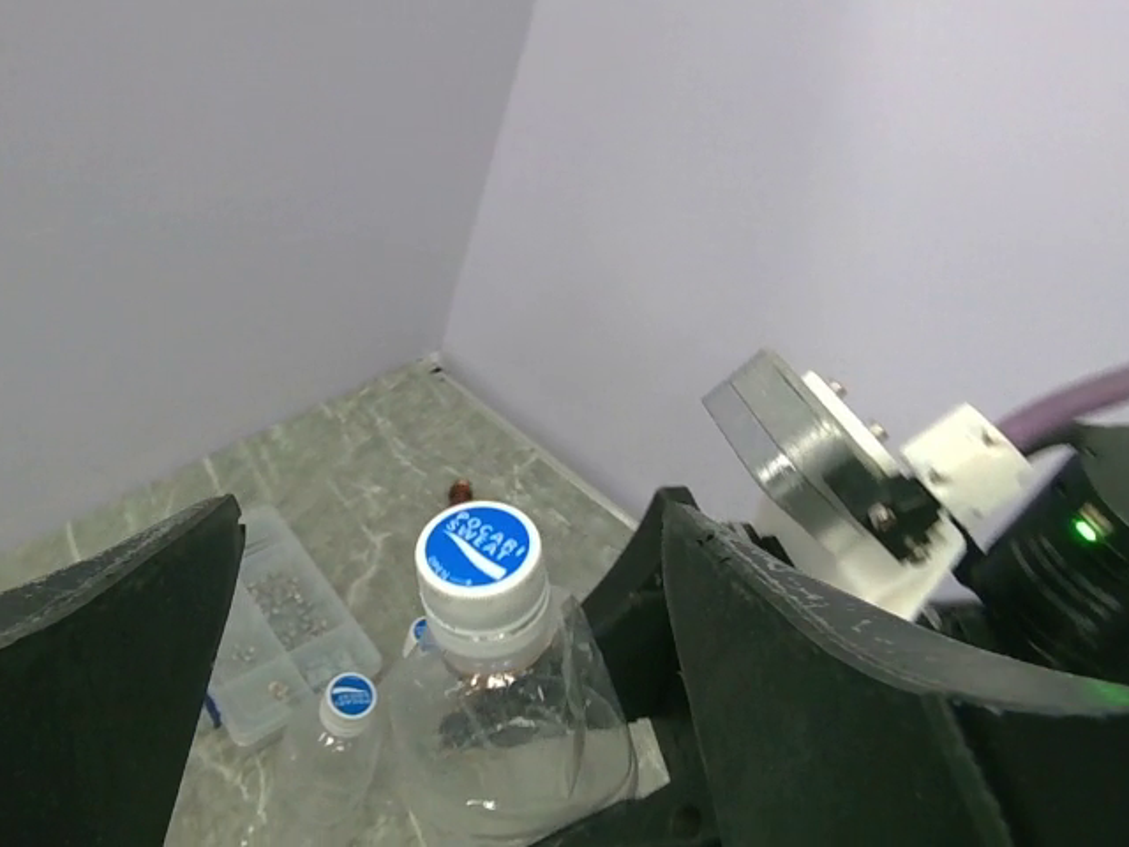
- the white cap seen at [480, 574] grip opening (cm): 2.8
